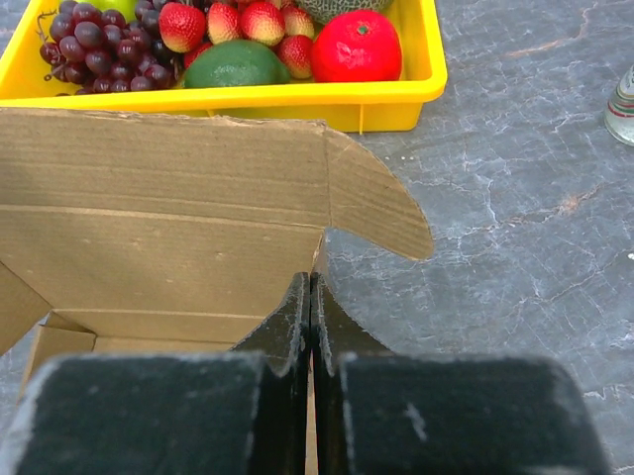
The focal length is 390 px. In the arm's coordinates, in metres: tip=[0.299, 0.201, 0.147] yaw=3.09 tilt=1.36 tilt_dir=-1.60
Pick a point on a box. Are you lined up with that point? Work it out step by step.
Box: at (355, 106)
Going straight down, the gripper lands at: (330, 352)
Offset right in the picture ~ 0.028 m
Offset up in the picture ~ 0.179 m
Picture right, in the arm's axes = (cos(yaw), sin(yaw)) = (cos(3.09), sin(3.09)) = (-0.999, 0.052)
Picture up, in the arm's axes = (-sin(yaw), cos(yaw)) = (-0.052, -0.999)
Move = offset right * picture right + offset up * picture up = 0.028 * (-0.999, 0.052) + 0.179 * (-0.052, -0.999) = (-0.037, -0.177) m
New position = tip + move = (0.299, 0.201) + (-0.037, -0.177) = (0.262, 0.024) m
Distance to move = sqrt((-0.037)**2 + (-0.177)**2) = 0.181 m
Lined up (within 0.02 m)? 0.181 >= 0.02, so no
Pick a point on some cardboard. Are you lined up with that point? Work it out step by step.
Cardboard: at (159, 232)
Going straight down, the gripper lands at: (330, 352)
Offset right in the picture ~ -0.065 m
Offset up in the picture ~ 0.027 m
Picture right, in the arm's axes = (cos(yaw), sin(yaw)) = (cos(3.09), sin(3.09)) = (-0.999, 0.052)
Picture up, in the arm's axes = (-sin(yaw), cos(yaw)) = (-0.052, -0.999)
Move = offset right * picture right + offset up * picture up = -0.065 * (-0.999, 0.052) + 0.027 * (-0.052, -0.999) = (0.064, -0.030) m
New position = tip + move = (0.299, 0.201) + (0.064, -0.030) = (0.363, 0.171) m
Distance to move = sqrt(0.064**2 + (-0.030)**2) = 0.071 m
Lined up (within 0.02 m)? 0.071 >= 0.02, so no
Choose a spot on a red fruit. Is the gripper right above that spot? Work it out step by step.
Red fruit: at (358, 45)
Going straight down, the gripper lands at: (330, 352)
Offset right in the picture ~ 0.032 m
Offset up in the picture ~ 0.215 m
Picture right, in the arm's axes = (cos(yaw), sin(yaw)) = (cos(3.09), sin(3.09)) = (-0.999, 0.052)
Picture up, in the arm's axes = (-sin(yaw), cos(yaw)) = (-0.052, -0.999)
Move = offset right * picture right + offset up * picture up = 0.032 * (-0.999, 0.052) + 0.215 * (-0.052, -0.999) = (-0.043, -0.213) m
New position = tip + move = (0.299, 0.201) + (-0.043, -0.213) = (0.256, -0.012) m
Distance to move = sqrt((-0.043)**2 + (-0.213)**2) = 0.217 m
Lined up (within 0.02 m)? 0.217 >= 0.02, so no
